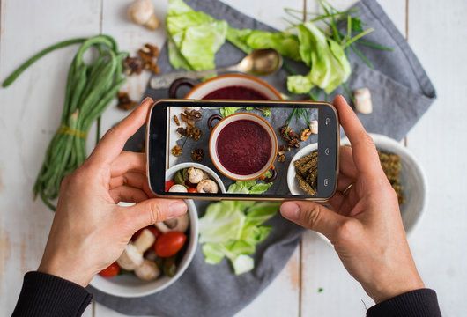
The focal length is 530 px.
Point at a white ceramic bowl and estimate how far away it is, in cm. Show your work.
Pixel: (159, 283)
Opposite edges: (113, 295), (198, 232)
Size in the image = sqrt((198 - 113)**2 + (295 - 232)**2) = 106 px
Actual size ~ 12.7 cm
Distance = focal length * actual size / size in the image = 530 * 12.7 / 106 = 63.5 cm
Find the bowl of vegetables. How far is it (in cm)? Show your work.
Pixel: (152, 258)
Opposite edges: (105, 292), (197, 222)
Size in the image = sqrt((197 - 105)**2 + (292 - 222)**2) = 116 px
Actual size ~ 14.3 cm
Distance = focal length * actual size / size in the image = 530 * 14.3 / 116 = 65.3 cm
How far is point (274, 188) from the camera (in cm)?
55.4
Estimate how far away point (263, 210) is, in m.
0.68
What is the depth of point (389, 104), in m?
0.70
